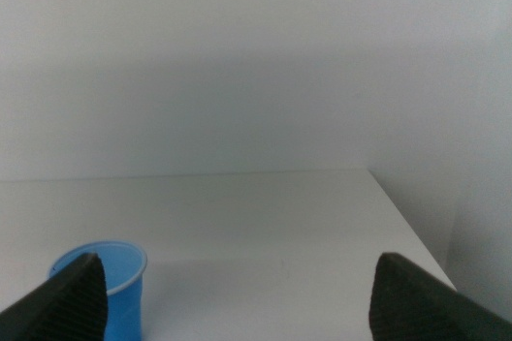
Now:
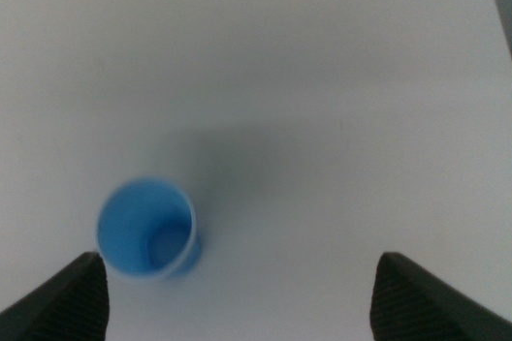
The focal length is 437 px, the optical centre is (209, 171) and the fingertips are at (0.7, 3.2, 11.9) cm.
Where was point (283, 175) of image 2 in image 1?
[230, 292]
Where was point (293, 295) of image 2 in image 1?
out of view
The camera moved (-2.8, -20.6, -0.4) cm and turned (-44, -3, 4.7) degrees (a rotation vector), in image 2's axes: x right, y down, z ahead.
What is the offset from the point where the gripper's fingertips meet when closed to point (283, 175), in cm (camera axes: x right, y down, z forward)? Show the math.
In image 1: (230, 292)
Lens distortion: small
Corrected for the turn = (230, 292) rotated by (44, 3, -4.7) degrees = (253, -70)
Shift in y = -70 - 175 = -245 px
Pixels from centre = -70 - 171 = -241 px
Depth = (focal length · move down - pixels from centre · move ahead) / shift = (437 · (-20.6) - (-241) · (-0.4)) / (-245) = (-9002.2 - 96.4) / (-245) = -9098.6 / (-245) = 37.1 cm
Right of the camera = (x - centre x) · depth / focal length = (283 - 209) · 37.1 / 437 = 6.3 cm
Down from the camera = (y - centre y) · depth / focal length = (175 - 171) · 37.1 / 437 = 0.3 cm
Offset = (right, down, depth) - fingertips = (6.3, 0.3, 37.1) - (0.7, 3.2, 11.9) = (5.6, -2.9, 25.2) cm
Between the fingers? no
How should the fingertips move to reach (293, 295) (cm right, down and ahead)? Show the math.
In image 1: out of view, so can't triangulate
Depth by eye ≈ 33.9 cm
Right of the camera = (x - centre x) · depth / focal length = (293 - 209) · 33.9 / 437 = 6.5 cm
Down from the camera = (y - centre y) · depth / focal length = (295 - 171) · 33.9 / 437 = 9.6 cm
Offset = (right, down, depth) - fingertips = (6.5, 9.6, 33.9) - (0.7, 3.2, 11.9) = (5.8, 6.4, 22.0) cm
Between the fingers? no
